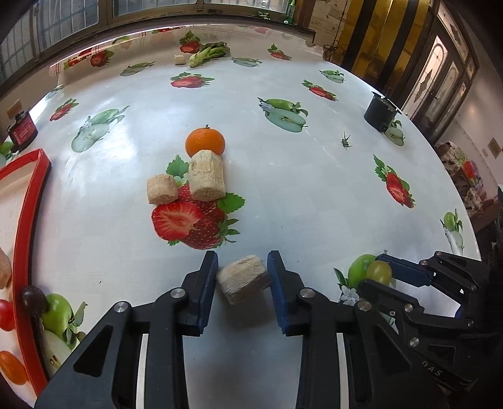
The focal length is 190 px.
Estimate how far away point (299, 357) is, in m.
0.098
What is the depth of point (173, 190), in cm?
13.5
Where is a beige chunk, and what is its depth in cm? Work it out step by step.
Pixel: (244, 279)
Opposite edges: (221, 291), (265, 265)
Apparent span = sqrt((265 - 221)^2 + (291 - 265)^2) = 51 px
Physical span ≈ 2.9 cm
Depth = focal length * physical span / apparent span = 190 * 2.9 / 51 = 10.8 cm
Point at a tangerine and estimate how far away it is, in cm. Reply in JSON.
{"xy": [205, 142], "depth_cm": 15.3}
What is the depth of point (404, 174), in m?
0.230
